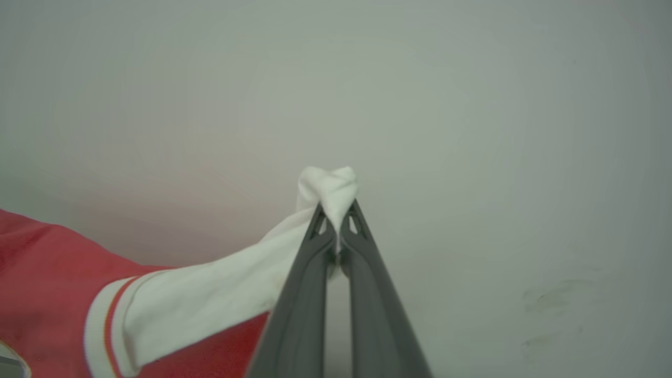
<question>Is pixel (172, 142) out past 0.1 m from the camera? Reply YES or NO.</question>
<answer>YES</answer>
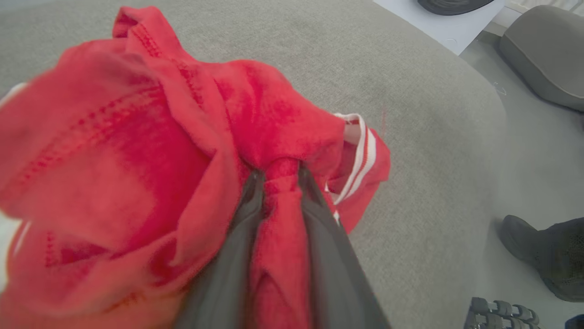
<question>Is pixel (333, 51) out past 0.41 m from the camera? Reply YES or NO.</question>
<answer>NO</answer>
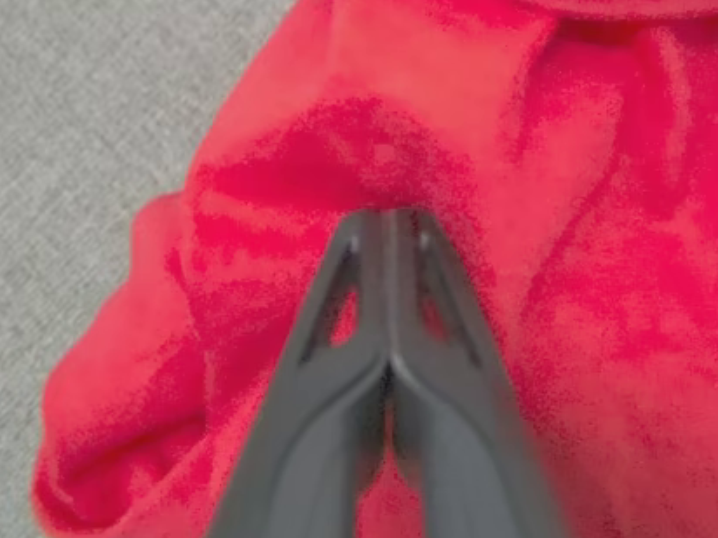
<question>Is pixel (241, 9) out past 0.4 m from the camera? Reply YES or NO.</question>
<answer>NO</answer>
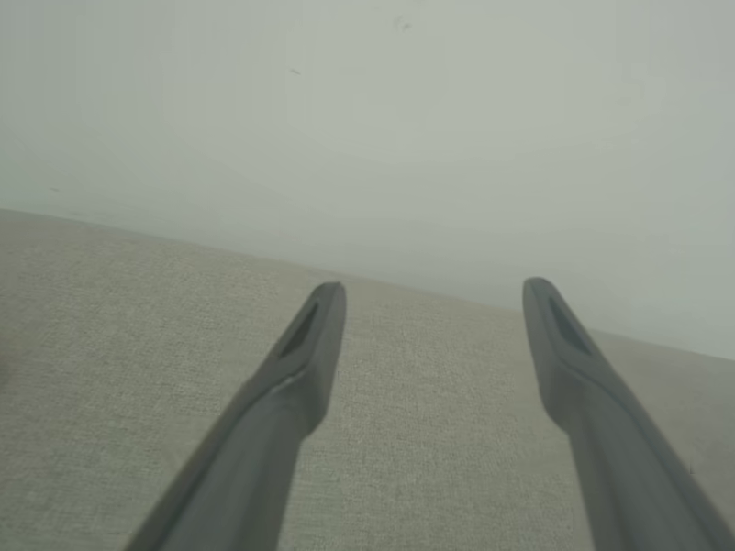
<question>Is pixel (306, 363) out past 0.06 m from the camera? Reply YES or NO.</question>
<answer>YES</answer>
